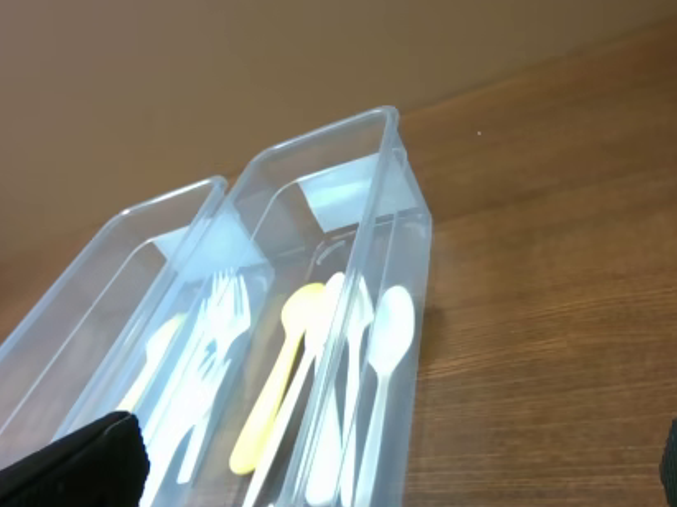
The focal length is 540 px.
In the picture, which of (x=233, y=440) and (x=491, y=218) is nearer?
(x=233, y=440)

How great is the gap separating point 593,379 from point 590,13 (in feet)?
1.345

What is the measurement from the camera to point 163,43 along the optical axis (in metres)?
0.623

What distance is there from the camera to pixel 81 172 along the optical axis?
78.4 centimetres

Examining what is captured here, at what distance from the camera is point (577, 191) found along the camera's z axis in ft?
1.201

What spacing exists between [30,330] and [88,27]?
1.266 feet

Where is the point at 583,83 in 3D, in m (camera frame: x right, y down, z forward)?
(0.231, -0.161, 0.475)

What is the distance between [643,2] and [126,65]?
570 mm

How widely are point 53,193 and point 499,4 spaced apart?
0.668 meters

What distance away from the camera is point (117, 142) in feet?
2.409

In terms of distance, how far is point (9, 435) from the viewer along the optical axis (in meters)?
0.377

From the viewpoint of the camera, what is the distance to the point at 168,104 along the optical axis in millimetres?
679

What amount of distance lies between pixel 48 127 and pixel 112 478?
759 millimetres

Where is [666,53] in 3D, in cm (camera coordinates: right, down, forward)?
(29.6, -18.1, 44.5)

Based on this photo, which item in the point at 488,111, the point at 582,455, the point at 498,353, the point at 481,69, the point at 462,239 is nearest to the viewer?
the point at 582,455

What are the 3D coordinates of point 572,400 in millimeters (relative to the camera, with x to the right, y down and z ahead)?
(116, 73, 254)

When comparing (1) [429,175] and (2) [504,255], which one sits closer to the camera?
(2) [504,255]

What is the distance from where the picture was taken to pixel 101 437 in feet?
0.287

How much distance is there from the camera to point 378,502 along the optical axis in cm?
26.6

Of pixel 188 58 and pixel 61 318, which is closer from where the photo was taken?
pixel 61 318

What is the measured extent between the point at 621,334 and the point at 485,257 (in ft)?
0.379

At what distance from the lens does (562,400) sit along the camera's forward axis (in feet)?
0.841

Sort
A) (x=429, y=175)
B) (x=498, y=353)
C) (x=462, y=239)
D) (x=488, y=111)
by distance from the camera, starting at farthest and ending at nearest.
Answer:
(x=488, y=111), (x=429, y=175), (x=462, y=239), (x=498, y=353)
